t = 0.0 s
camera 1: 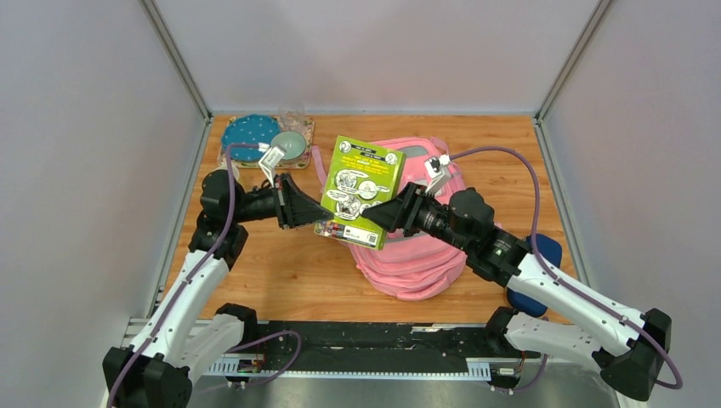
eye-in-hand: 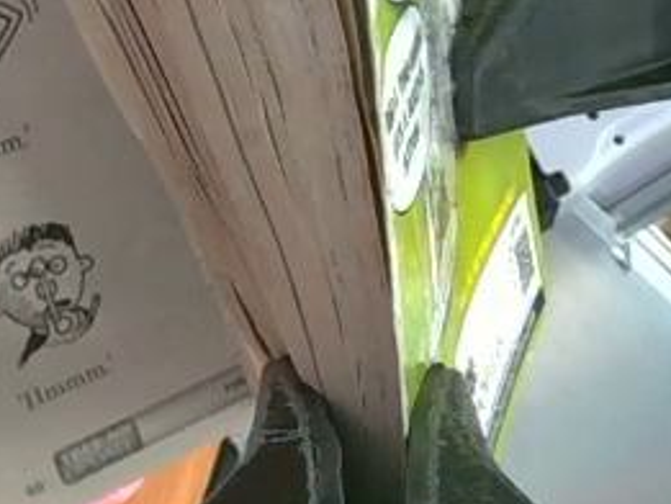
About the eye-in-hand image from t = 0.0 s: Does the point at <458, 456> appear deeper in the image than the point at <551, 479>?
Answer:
no
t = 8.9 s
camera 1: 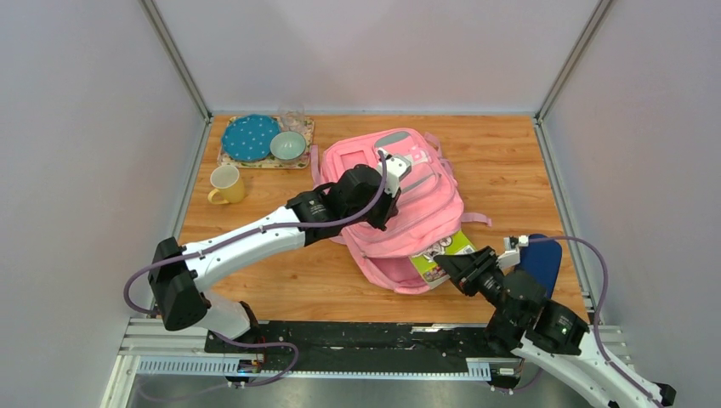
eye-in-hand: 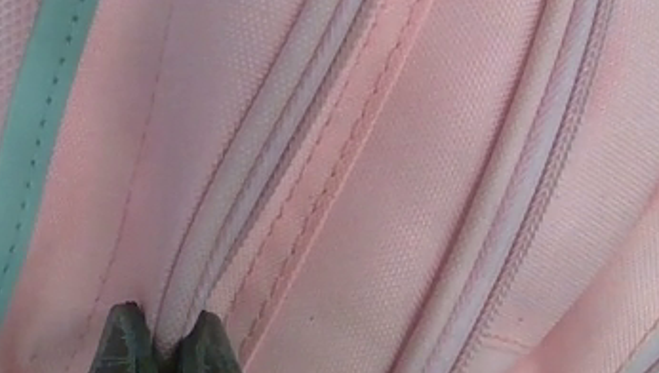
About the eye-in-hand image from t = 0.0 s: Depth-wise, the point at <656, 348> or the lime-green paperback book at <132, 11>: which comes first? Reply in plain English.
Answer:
I'd say the lime-green paperback book at <132, 11>.
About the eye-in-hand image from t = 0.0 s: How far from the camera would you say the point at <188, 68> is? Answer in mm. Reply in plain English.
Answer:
Its depth is about 120 millimeters.
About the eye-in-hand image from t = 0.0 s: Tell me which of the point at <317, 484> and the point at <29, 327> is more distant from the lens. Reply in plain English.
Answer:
The point at <29, 327> is the more distant one.
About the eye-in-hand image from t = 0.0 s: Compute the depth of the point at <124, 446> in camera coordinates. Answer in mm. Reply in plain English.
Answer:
The point at <124, 446> sits about 179 millimeters away.
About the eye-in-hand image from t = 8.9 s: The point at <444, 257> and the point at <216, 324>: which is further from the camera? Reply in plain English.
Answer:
The point at <444, 257> is further away.
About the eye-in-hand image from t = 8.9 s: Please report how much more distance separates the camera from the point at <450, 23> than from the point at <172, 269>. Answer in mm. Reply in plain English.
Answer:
About 30 millimeters further away.
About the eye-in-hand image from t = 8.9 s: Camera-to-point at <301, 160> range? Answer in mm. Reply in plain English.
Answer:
Estimated at 151 millimeters.
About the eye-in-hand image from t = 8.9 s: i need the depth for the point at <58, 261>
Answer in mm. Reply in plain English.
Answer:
It's roughly 152 millimeters from the lens.
